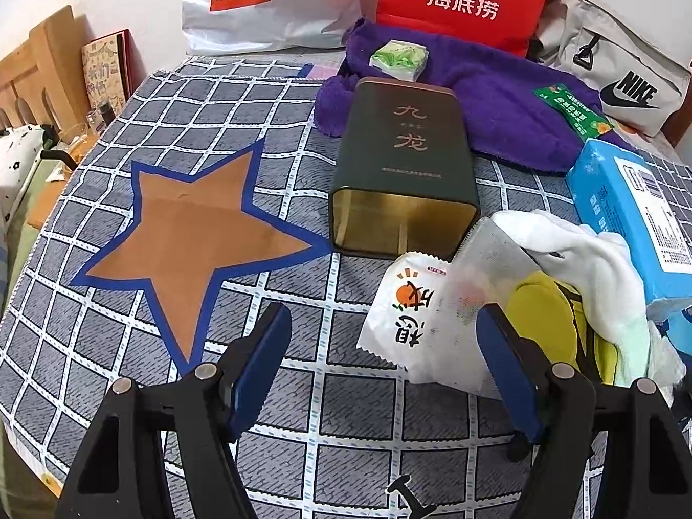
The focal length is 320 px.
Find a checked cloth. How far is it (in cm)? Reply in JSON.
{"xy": [308, 424], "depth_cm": 13.5}
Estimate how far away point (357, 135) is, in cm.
17.6
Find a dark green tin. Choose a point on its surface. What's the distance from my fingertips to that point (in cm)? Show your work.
Where the fingertips would meet: pixel (383, 308), depth ~ 13.1 cm
Dark green tin: pixel (402, 163), depth ~ 16.4 cm
Ahead = object depth - fingertip depth = 16.4 - 13.1 = 3.3 cm
Right of the fingertips ~ 1.0 cm
Down from the fingertips ~ -6.8 cm
Straight-line distance = sqrt(ahead**2 + right**2 + down**2) = sqrt(3.3**2 + 1.0**2 + (-6.8)**2) = 7.6 cm
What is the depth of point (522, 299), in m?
0.146
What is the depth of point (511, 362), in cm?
8.0
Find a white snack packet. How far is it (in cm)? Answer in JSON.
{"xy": [415, 316], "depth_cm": 14.3}
